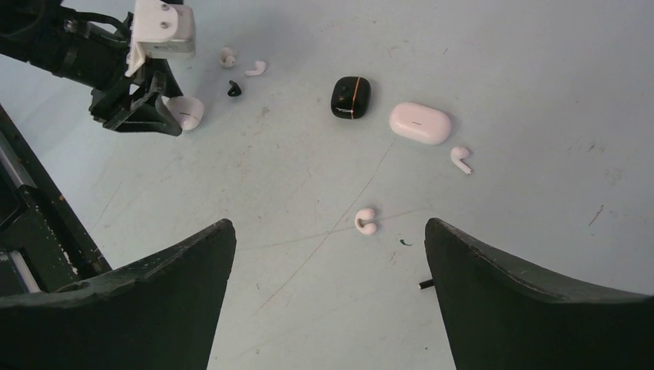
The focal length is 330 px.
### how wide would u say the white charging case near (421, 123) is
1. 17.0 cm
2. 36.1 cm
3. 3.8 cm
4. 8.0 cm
3. 3.8 cm

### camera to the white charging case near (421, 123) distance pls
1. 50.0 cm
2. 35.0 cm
2. 35.0 cm

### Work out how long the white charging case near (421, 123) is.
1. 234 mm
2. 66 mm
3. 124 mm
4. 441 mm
2. 66 mm

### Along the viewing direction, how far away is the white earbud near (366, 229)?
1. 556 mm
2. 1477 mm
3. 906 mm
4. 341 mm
4. 341 mm

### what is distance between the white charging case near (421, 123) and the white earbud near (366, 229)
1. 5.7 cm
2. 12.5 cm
2. 12.5 cm

